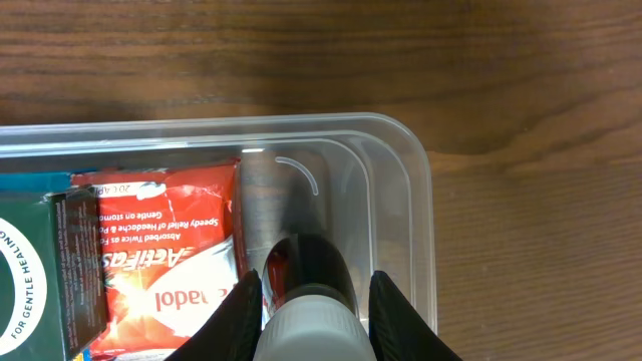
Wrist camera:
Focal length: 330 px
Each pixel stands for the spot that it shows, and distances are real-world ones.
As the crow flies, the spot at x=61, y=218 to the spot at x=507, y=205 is 9.2 inches.
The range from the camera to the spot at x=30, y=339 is 4.5 inches.
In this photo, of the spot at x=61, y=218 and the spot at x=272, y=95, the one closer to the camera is the spot at x=61, y=218.
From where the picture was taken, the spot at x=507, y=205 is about 8.3 inches away.
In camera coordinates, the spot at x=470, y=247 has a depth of 8.3 inches.
